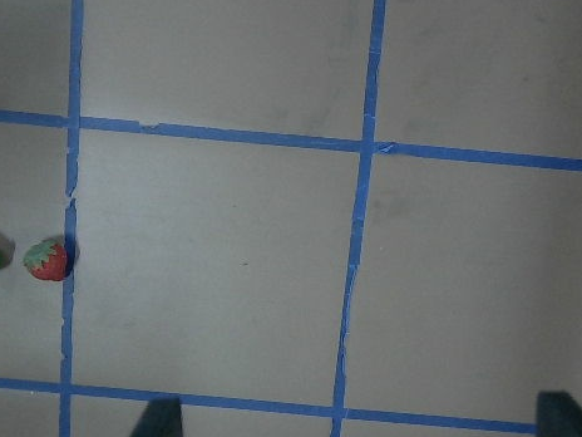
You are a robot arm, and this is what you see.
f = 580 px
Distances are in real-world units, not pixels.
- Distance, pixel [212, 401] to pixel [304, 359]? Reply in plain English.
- As the crow flies, pixel [212, 401] to pixel [304, 359] is 9.1 cm.
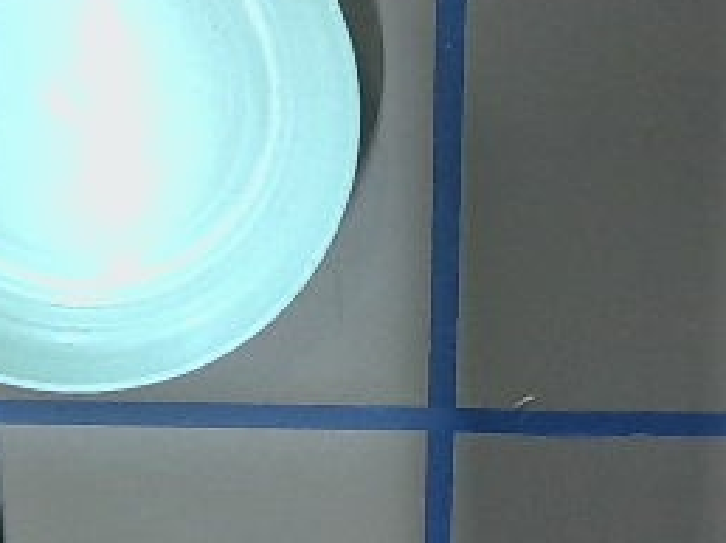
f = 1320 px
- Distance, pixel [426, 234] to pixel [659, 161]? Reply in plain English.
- As the crow flies, pixel [426, 234] to pixel [659, 161] is 8.3 cm.
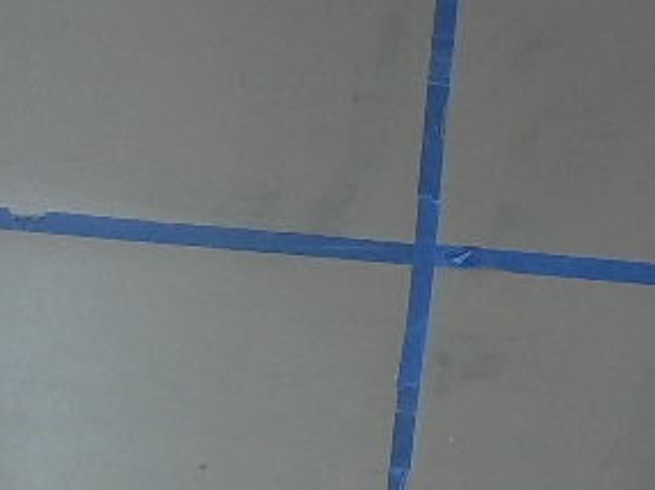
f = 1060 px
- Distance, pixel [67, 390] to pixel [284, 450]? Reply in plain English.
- As the crow flies, pixel [67, 390] to pixel [284, 450] is 10.5 cm.
